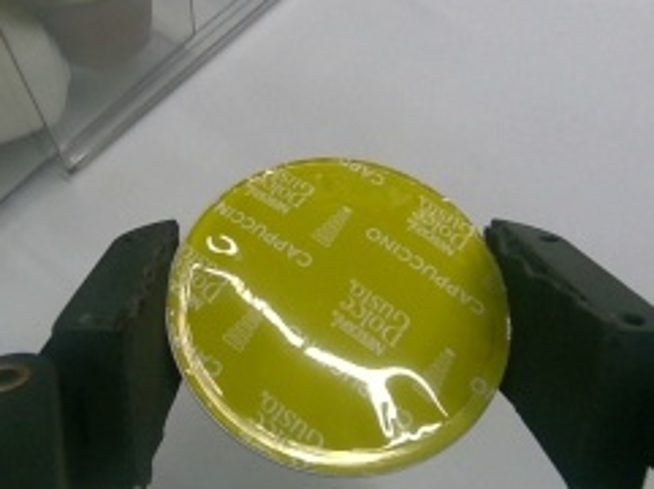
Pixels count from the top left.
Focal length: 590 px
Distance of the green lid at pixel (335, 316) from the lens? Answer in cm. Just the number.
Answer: 8.8
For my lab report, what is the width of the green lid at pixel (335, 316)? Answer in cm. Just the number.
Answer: 5.0
